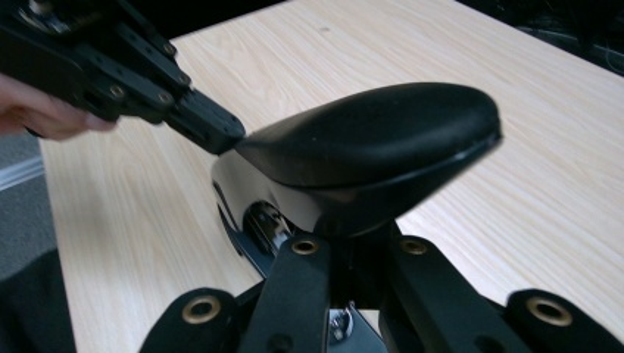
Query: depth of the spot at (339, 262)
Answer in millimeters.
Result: I'd say 81 millimeters.
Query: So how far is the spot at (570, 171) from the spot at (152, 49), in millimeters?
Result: Around 359 millimeters.
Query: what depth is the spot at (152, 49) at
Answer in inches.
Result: It's roughly 7.4 inches from the lens.
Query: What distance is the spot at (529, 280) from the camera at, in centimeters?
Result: Roughly 23.5 centimeters from the viewpoint.
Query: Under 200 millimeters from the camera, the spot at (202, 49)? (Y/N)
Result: N.
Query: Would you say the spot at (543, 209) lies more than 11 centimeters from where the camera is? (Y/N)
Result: Y.
